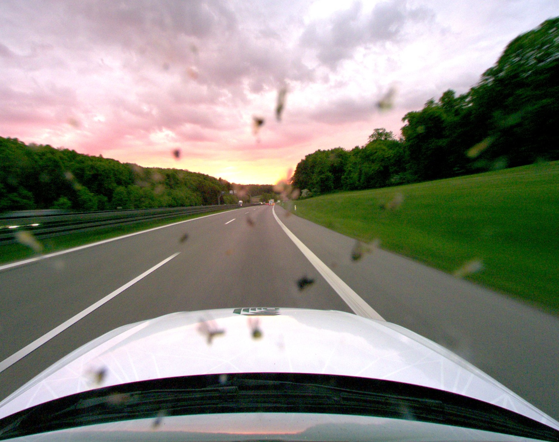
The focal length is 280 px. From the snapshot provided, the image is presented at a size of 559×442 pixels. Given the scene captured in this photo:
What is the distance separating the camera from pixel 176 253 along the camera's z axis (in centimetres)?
856

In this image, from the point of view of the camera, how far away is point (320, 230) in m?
15.7

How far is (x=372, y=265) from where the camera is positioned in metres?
7.10

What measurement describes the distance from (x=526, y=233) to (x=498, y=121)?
225 feet

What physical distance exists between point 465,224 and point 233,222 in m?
15.3

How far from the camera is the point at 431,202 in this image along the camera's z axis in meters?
13.4

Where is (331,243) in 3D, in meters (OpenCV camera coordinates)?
(1.84, 0.78, 10.78)

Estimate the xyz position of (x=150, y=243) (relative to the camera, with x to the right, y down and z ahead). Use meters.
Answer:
(-5.09, 0.85, 10.72)

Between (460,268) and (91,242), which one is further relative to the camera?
(91,242)

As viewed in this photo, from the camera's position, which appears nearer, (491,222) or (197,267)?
(197,267)

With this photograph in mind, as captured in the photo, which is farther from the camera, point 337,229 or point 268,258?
point 337,229

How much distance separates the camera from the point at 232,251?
353 inches

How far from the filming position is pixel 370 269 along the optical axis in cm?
671

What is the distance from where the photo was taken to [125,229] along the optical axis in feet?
50.2

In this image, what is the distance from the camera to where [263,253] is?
877cm

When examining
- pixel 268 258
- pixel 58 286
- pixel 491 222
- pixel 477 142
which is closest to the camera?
pixel 58 286

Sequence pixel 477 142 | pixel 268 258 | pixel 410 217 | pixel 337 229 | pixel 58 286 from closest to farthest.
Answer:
1. pixel 58 286
2. pixel 268 258
3. pixel 410 217
4. pixel 337 229
5. pixel 477 142

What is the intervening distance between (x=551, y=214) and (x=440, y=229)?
270 cm

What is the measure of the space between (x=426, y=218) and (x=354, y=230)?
2.90m

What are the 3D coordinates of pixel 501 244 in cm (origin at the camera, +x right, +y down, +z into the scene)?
(508, 51, 718)

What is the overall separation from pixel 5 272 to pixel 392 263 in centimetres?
918

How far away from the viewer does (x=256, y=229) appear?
1624 centimetres

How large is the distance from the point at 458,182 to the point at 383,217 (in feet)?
85.4
